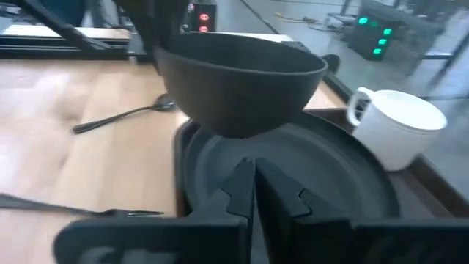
Of the mug at <403, 121> and the dark round bowl at <242, 80>, the one with less distance to the fingertips is the dark round bowl.
Aligning the TCP with the black plate at <319, 155> requires a shift to the right.
The approach-axis offset between the TCP and the black plate at <319, 155> is 0.217m.
